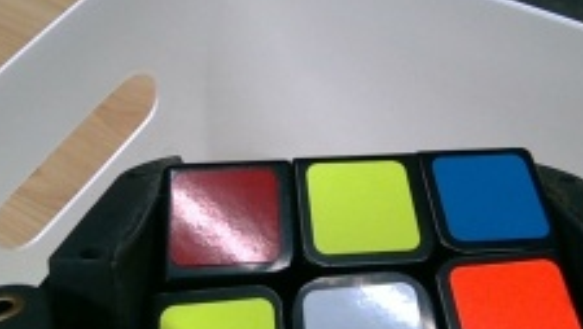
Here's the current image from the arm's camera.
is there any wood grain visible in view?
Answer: yes, there is
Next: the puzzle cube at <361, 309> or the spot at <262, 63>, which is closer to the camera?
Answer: The puzzle cube at <361, 309> is nearer the lens.
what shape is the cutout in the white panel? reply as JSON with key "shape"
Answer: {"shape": "elongated slot with rounded ends"}
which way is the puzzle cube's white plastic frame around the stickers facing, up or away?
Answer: The frame around the cube's stickers is black, not white.
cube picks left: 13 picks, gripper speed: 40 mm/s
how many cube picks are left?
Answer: There are 13 picks left.
